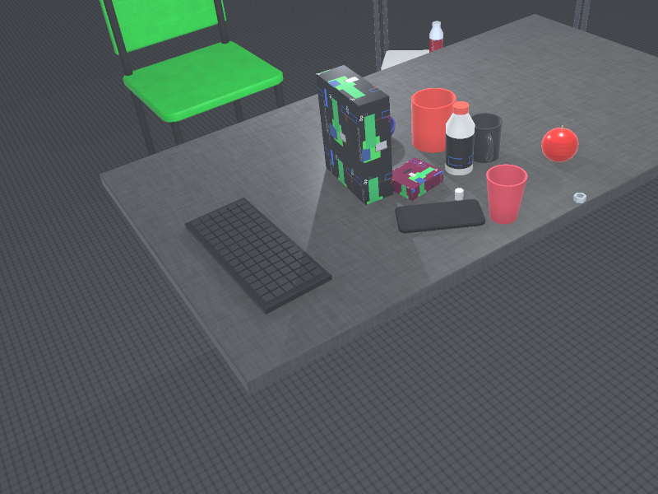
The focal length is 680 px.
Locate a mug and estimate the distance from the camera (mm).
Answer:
(487, 137), 1326 mm

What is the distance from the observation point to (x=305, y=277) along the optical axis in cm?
113.1

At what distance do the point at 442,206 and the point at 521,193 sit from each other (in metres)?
0.148

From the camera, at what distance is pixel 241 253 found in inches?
47.02

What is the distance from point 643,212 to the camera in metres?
2.267

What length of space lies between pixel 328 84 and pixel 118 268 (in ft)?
4.302

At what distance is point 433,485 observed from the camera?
5.144 feet

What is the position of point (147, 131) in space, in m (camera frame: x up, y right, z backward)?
(0.427, -0.670, -2.526)

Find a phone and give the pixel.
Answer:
(439,216)

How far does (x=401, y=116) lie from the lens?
5.111 ft

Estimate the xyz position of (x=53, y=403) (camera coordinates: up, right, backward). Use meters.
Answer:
(-0.425, -0.749, -1.863)

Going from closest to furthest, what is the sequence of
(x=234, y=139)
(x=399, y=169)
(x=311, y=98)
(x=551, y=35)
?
1. (x=399, y=169)
2. (x=234, y=139)
3. (x=311, y=98)
4. (x=551, y=35)

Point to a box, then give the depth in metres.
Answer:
(415, 178), 1.310 metres

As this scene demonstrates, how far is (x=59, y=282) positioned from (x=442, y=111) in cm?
148.4

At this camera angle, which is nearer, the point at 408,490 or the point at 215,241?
the point at 215,241

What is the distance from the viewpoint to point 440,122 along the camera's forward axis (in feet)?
4.534

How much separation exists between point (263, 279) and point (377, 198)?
0.301 metres

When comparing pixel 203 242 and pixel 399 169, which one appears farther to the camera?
pixel 399 169

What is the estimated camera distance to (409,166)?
1.344m

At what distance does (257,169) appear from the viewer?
1.439 metres
